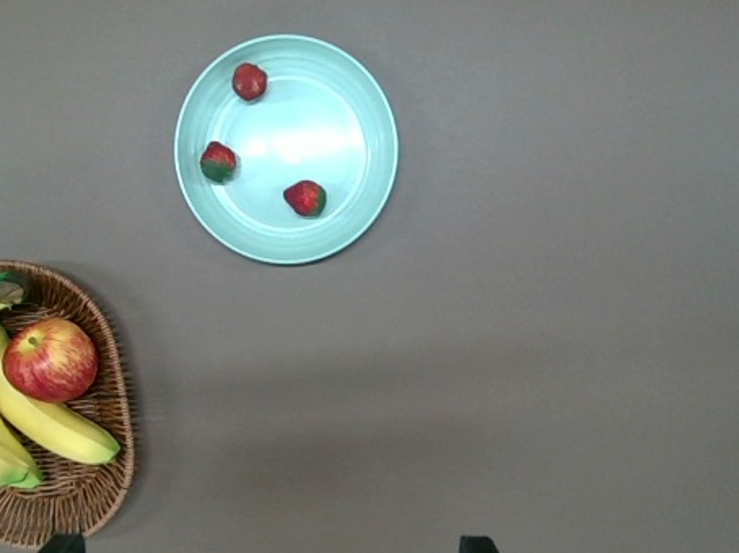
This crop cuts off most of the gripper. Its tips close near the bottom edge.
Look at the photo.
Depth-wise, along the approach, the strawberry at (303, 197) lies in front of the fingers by 40.4 cm.
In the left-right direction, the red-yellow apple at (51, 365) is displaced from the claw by 21.5 cm left.
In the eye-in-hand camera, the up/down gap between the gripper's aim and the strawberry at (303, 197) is 12.7 cm up.
